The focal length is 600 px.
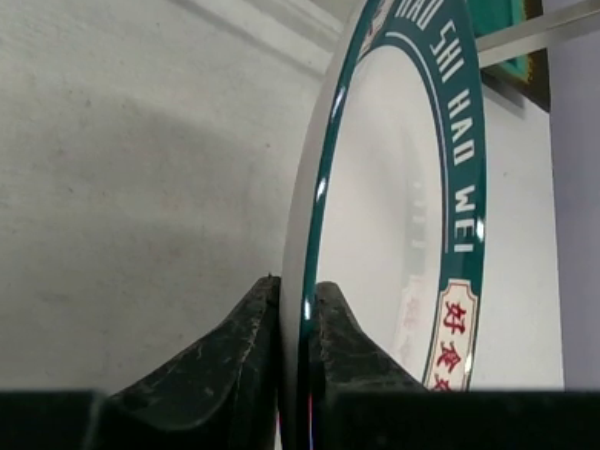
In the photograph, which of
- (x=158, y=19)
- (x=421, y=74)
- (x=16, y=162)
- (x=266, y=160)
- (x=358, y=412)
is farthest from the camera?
(x=266, y=160)

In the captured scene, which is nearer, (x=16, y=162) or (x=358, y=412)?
(x=358, y=412)

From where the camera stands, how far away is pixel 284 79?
0.353 meters

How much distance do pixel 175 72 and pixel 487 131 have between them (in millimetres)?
341

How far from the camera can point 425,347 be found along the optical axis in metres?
0.253

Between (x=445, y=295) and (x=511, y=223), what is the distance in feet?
1.080

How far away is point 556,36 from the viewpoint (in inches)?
13.04

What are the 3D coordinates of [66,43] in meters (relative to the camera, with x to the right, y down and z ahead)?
(-0.098, -0.076, 0.256)

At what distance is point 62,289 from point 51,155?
0.177ft

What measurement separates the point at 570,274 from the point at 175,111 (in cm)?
53.9

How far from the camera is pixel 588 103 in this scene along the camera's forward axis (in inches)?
27.11

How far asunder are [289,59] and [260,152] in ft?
0.218

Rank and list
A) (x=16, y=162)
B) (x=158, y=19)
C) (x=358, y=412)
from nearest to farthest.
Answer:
(x=358, y=412), (x=16, y=162), (x=158, y=19)

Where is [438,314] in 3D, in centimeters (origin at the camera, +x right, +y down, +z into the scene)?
(6.0, 3.9, 26.1)

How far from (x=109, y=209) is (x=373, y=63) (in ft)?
0.456

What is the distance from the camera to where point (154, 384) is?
84 millimetres

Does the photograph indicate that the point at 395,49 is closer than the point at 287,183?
Yes

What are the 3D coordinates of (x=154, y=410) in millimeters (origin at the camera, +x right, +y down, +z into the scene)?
(-17, 22, 72)

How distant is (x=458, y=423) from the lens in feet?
0.109

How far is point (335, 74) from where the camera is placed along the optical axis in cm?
12.0

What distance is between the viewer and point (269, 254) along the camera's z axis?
328mm

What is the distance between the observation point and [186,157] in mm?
295

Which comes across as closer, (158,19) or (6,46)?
(6,46)
